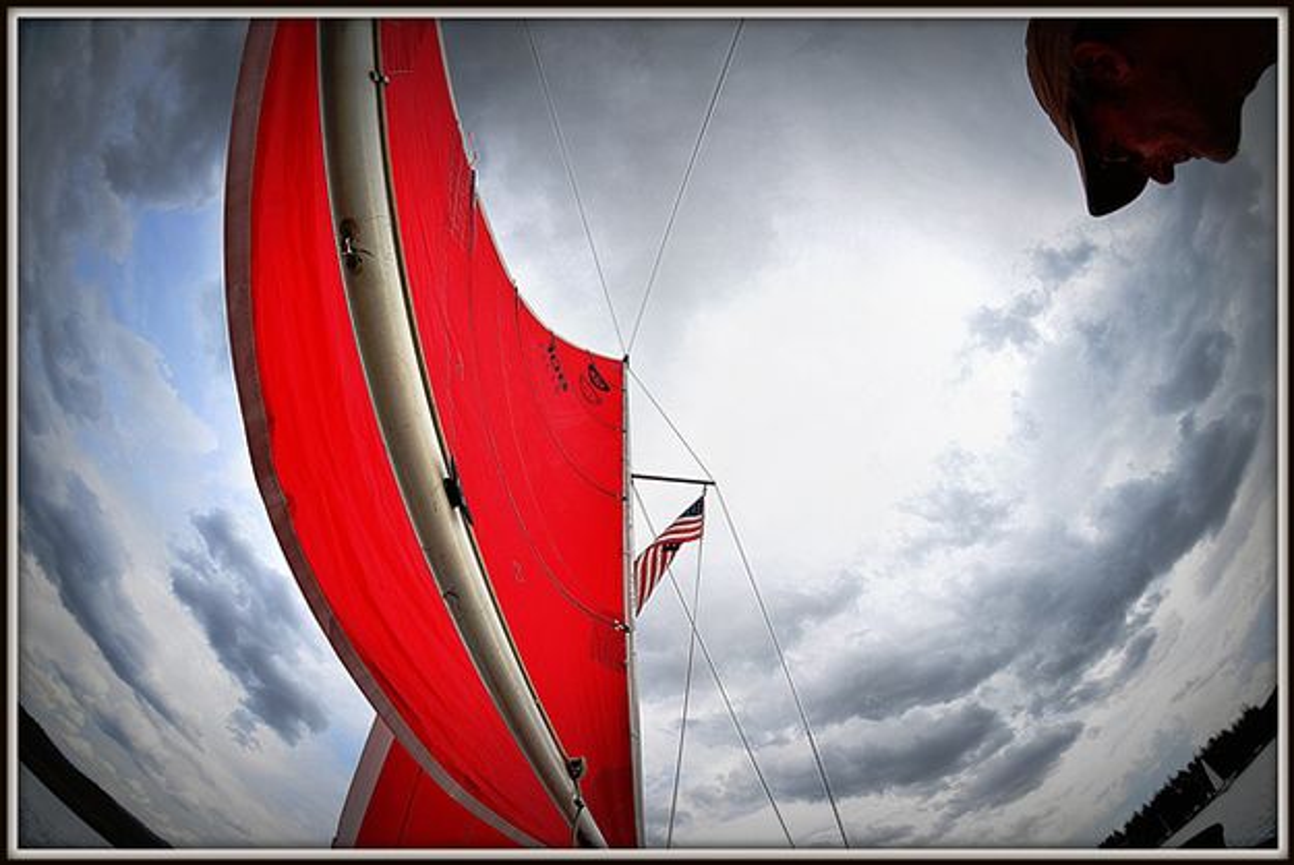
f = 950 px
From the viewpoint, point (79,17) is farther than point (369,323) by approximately 1.13m.
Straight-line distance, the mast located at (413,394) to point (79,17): 2.97m.
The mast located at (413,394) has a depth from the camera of 3.87m.
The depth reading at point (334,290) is 3.79m.
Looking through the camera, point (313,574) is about 4.02m away.
